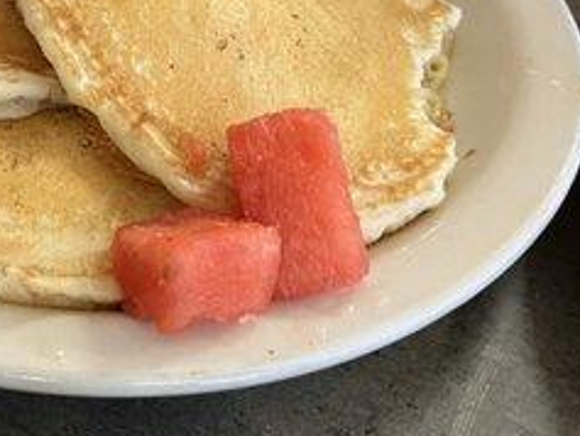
Input: Estimate the distance from the camera to the spot at pixel <157, 79>. Give it in inches. Number only.
Output: 17.8
Input: distance from camera to the golden brown pancake located at <233, 25>, in inches? Number only.
Output: 18.3
Input: What's the depth of the diced watermelon piece located at <299, 199> in this frame, in inches? Number only.
Output: 16.7
Input: Distance of the spot at pixel <392, 405> relative to the diced watermelon piece located at <299, 199>, in inches? Number only.
Output: 2.5
Input: What's the z-distance of the spot at pixel <561, 118> from the camera, in inches? Number only.
Output: 18.7
